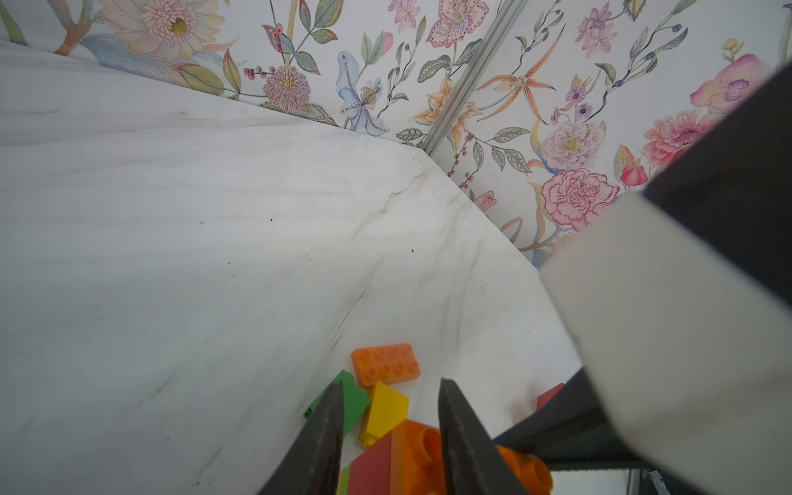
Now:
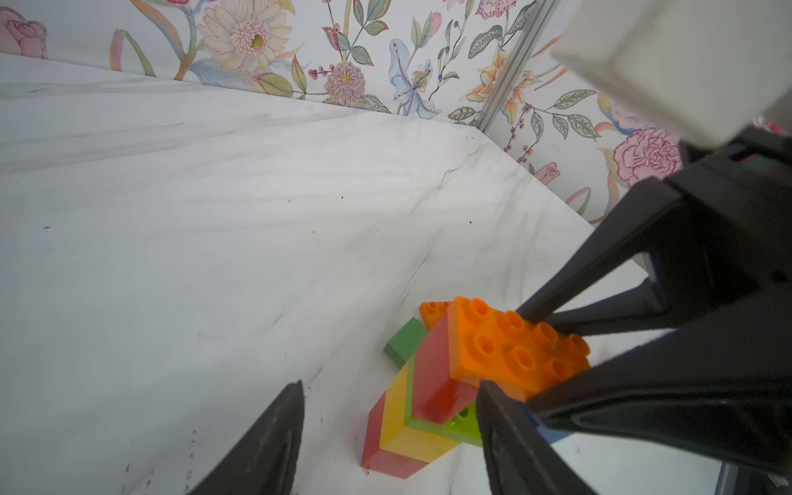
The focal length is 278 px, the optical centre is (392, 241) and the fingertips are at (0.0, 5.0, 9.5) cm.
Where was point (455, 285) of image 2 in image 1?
[393, 323]
